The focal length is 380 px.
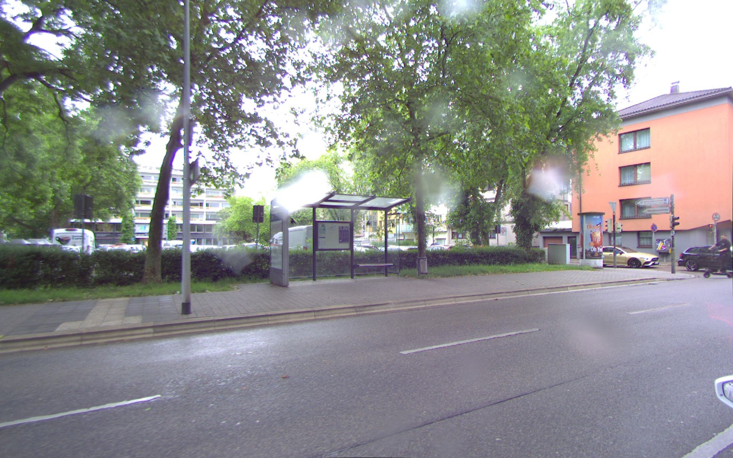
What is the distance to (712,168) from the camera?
90.4 ft

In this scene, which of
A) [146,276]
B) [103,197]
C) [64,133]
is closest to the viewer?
[146,276]

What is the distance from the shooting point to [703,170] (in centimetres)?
2799

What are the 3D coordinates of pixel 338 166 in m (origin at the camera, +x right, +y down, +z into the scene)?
(-3.99, -8.11, 48.77)

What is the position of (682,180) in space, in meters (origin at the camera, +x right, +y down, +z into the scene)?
(24.19, -3.78, 28.99)

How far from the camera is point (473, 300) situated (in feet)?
33.1

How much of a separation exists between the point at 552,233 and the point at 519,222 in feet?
63.5

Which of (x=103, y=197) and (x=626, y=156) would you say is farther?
(x=103, y=197)

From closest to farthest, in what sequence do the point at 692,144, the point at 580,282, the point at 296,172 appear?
1. the point at 580,282
2. the point at 692,144
3. the point at 296,172

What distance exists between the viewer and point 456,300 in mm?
9826

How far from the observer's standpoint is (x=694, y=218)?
1118 inches

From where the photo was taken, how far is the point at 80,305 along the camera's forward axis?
770 centimetres

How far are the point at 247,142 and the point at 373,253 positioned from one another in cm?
681

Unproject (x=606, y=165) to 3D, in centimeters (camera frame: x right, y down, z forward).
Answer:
(2117, -574, 3359)

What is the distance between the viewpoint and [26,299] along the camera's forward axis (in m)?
8.29

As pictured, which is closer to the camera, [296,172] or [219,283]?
[219,283]

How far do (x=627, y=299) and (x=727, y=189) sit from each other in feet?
88.2

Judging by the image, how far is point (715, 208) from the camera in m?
27.4

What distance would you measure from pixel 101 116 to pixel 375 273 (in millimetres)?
9565

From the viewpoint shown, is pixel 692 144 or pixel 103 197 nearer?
pixel 692 144

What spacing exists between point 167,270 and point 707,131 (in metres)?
36.2

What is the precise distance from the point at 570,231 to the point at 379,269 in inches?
1088

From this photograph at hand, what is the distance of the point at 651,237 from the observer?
1211 inches
